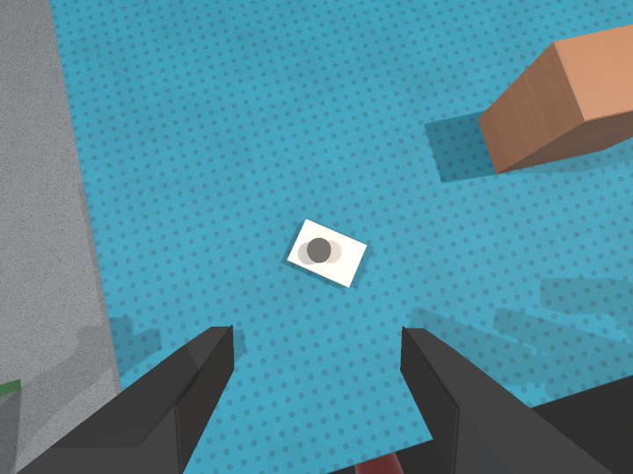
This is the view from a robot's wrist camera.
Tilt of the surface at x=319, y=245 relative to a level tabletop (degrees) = 0
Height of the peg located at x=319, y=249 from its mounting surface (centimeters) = 1.4
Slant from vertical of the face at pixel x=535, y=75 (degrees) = 0
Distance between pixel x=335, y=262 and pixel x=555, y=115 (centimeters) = 19.5
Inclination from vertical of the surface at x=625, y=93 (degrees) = 90
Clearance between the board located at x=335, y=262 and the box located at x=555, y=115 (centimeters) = 14.6
